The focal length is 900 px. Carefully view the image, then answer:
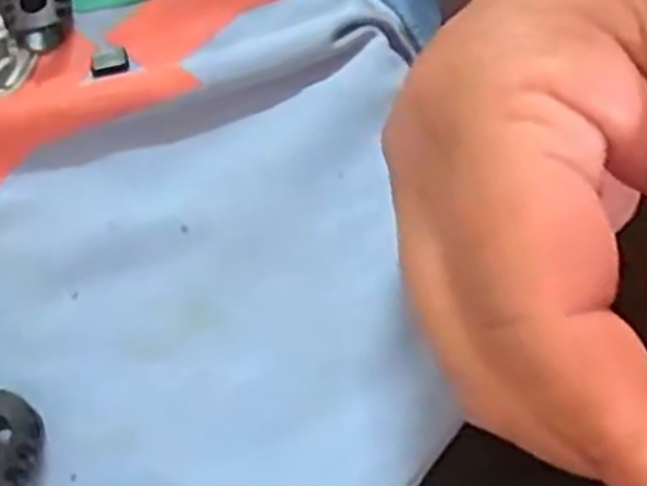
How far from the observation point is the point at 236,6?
0.716ft

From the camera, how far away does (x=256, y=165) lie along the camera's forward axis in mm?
200

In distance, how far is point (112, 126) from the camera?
19.9 centimetres

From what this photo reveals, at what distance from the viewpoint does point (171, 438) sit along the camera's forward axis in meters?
0.179

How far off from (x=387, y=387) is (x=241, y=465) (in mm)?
32

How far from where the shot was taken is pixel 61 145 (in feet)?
0.649

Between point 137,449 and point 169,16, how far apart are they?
0.335 ft

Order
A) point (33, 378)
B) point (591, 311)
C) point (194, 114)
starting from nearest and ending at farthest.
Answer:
point (591, 311), point (33, 378), point (194, 114)

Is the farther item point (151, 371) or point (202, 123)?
point (202, 123)

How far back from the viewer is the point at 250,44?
0.693 ft

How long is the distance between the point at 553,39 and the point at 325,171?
0.071 meters

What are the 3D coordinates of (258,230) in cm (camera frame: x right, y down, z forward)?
(-1.4, -0.3, 19.5)

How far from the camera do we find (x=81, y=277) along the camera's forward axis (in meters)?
0.190

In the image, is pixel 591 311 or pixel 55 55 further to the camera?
pixel 55 55

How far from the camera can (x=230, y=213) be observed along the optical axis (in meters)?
0.196

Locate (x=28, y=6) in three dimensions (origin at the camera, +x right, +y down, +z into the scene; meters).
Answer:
(-0.070, -0.056, 0.205)

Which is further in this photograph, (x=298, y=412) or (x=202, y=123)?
(x=202, y=123)

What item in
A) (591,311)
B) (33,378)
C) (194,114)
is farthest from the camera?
(194,114)

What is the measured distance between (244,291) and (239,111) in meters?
0.044

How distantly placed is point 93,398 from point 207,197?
49 millimetres

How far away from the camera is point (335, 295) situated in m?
0.192

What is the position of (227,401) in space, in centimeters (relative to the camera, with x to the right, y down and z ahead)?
(-2.0, 3.1, 18.3)

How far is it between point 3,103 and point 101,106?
24 mm
